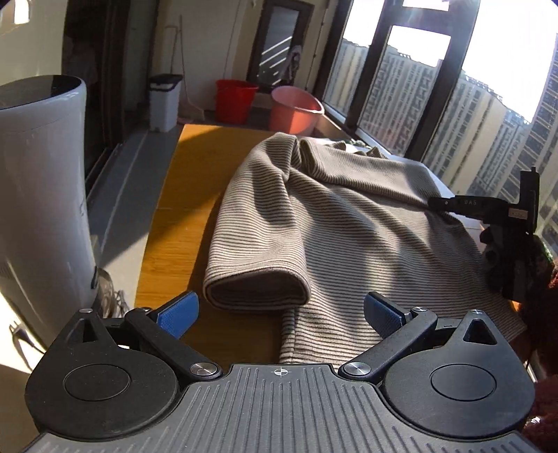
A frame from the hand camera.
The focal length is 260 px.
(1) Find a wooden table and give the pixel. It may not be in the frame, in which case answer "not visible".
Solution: (174, 223)
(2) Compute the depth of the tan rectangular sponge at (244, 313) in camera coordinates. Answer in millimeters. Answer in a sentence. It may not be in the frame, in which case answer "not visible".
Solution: not visible
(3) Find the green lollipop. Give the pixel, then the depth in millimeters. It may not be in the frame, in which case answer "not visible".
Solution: not visible
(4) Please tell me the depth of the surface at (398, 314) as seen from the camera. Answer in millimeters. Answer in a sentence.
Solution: The camera is separated from the surface at (398, 314) by 100mm.
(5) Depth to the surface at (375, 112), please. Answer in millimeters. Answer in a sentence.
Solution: From where the picture was taken, the surface at (375, 112) is about 1592mm away.
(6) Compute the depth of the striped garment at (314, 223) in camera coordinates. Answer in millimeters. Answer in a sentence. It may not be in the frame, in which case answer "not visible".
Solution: Looking through the camera, the striped garment at (314, 223) is about 300mm away.
